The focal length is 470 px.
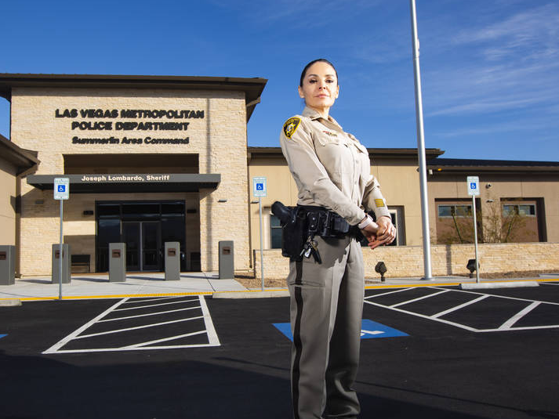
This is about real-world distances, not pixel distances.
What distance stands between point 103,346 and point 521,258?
1533 centimetres

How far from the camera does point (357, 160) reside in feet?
8.94

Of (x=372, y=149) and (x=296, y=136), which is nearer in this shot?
(x=296, y=136)

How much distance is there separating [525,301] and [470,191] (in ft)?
12.7

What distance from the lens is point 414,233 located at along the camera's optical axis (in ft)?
73.5

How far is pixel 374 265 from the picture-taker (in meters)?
16.1

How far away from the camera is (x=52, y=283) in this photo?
1487cm

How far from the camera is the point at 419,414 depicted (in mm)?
3111

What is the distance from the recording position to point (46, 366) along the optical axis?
14.7 ft

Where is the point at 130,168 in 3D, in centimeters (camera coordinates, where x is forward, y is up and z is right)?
(2147, 188, -690)

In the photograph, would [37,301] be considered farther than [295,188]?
No

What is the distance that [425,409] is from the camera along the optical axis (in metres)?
3.20

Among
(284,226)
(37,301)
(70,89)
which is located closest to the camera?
(284,226)

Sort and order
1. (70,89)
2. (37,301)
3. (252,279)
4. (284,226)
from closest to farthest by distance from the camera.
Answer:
(284,226), (37,301), (252,279), (70,89)

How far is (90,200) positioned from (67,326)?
14.0m

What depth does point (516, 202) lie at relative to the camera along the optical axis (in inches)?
967

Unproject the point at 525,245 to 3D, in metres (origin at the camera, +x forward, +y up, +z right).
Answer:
(16.70, -1.27, 8.58)

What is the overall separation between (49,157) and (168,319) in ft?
44.3

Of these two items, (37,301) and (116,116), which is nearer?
(37,301)

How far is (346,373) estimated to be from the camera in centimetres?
253

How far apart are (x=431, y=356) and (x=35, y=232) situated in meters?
17.1

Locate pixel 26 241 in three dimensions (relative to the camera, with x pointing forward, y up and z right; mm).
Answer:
(17718, -1243, -9813)

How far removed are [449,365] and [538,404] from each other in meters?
1.15
